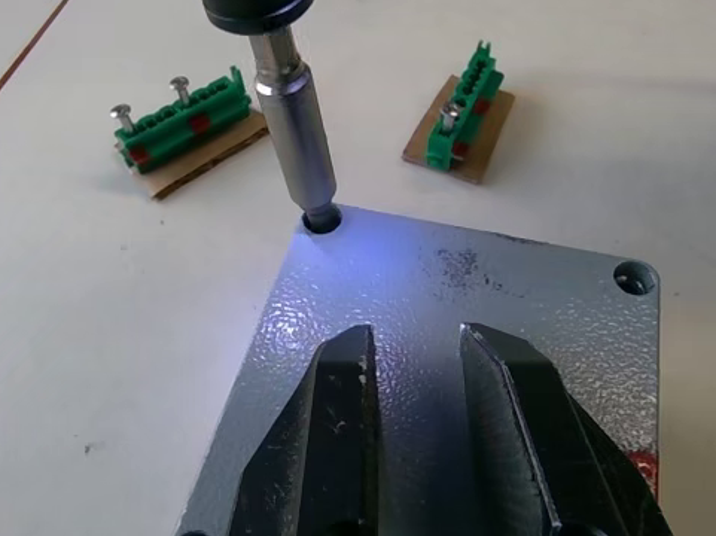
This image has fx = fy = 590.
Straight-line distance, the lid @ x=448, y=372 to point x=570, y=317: 2.5 cm.
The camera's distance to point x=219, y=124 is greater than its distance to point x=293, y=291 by 9.4 cm.
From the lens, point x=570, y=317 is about 10.5 cm away.
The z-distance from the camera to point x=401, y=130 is 21.2 cm.
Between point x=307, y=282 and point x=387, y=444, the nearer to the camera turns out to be point x=387, y=444.
